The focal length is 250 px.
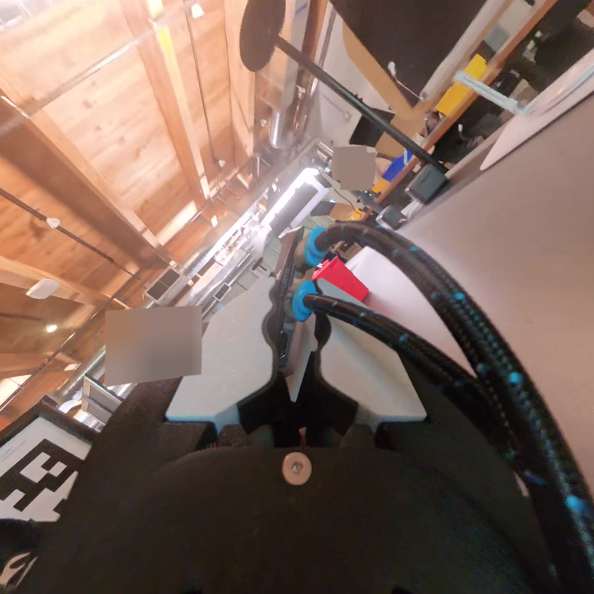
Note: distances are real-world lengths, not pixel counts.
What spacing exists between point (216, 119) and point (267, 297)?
16.267 ft

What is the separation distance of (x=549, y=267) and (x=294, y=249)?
0.19m

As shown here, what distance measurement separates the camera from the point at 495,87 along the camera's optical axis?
4.652 feet

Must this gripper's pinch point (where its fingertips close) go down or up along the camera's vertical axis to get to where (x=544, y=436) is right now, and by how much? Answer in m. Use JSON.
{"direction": "down", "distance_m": 0.034}

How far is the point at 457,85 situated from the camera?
1.55 m

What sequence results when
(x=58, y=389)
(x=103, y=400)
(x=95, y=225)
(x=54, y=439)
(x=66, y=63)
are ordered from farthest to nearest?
(x=58, y=389), (x=95, y=225), (x=66, y=63), (x=103, y=400), (x=54, y=439)

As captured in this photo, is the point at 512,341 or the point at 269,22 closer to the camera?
the point at 512,341

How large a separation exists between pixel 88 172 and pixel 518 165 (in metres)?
3.24

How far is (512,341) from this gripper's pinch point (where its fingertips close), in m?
0.15

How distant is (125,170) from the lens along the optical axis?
3.18 metres

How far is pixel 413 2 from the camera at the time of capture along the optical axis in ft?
1.22

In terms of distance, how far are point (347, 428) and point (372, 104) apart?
5.87 meters

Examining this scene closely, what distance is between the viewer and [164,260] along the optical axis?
4.83 meters

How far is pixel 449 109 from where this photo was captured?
1649 mm

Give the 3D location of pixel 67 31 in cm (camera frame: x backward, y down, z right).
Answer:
(-193.5, -206.0, -178.4)

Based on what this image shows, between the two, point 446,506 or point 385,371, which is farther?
point 385,371

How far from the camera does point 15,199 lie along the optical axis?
2315 millimetres

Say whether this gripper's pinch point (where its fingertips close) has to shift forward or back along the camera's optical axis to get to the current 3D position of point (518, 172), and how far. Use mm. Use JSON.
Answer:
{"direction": "forward", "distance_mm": 178}

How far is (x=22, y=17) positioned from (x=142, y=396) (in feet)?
7.10

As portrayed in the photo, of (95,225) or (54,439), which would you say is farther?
(95,225)

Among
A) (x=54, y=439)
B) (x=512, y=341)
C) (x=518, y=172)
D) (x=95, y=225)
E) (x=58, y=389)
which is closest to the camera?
(x=512, y=341)

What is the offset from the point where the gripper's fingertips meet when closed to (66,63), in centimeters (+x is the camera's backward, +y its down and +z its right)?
(-190.6, -191.0, -189.5)

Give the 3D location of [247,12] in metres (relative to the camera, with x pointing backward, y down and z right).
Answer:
(-1.296, -1.477, -0.257)

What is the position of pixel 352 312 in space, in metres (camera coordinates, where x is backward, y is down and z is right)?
(-0.089, 0.005, 0.020)

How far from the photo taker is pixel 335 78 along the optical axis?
463.7 centimetres

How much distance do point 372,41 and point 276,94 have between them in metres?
4.06

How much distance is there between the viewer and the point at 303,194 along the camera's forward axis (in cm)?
88.8
